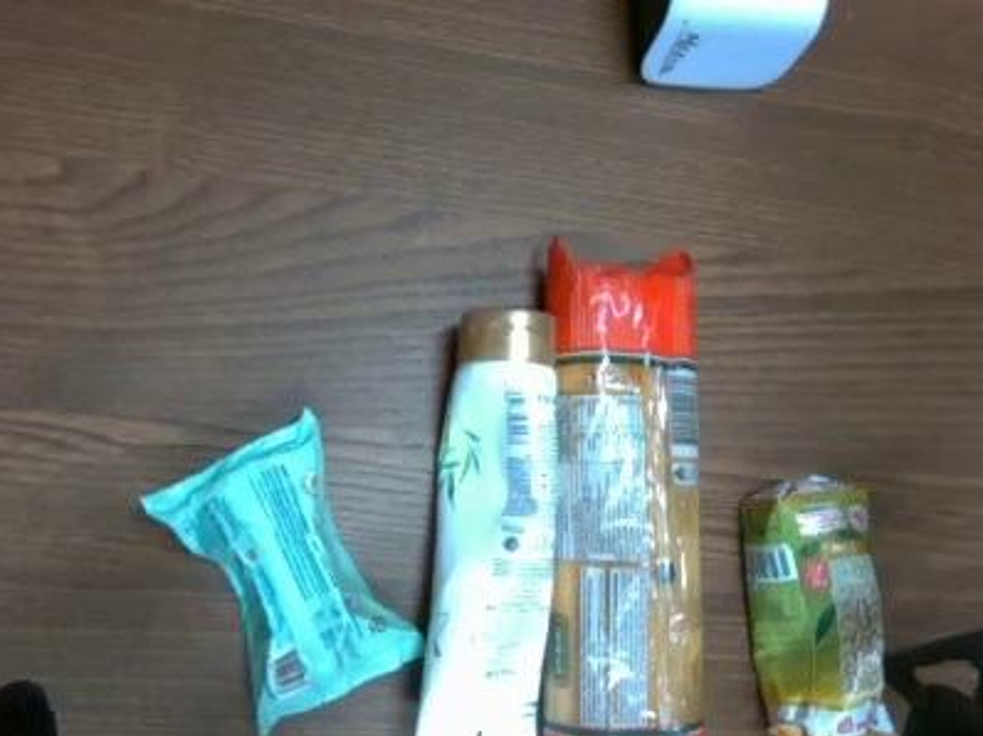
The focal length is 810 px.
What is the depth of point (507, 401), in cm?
37.2
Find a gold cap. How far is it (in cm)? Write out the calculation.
Location: (502, 334)
Edge pixels: (460, 334), (554, 337)
Apparent size = sqrt((554 - 460)**2 + (337 - 334)**2) = 94 px
True size ~ 4.5 cm
Depth = focal length * true size / apparent size = 810 * 4.5 / 94 = 38.8 cm
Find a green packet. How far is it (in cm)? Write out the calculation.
Location: (245, 514)
Edge pixels: (228, 458), (347, 691)
Apparent size = sqrt((347 - 228)**2 + (691 - 458)**2) = 262 px
True size ~ 12.0 cm
Depth = focal length * true size / apparent size = 810 * 12.0 / 262 = 37.1 cm
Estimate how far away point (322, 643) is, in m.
0.36
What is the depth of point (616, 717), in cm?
37.3
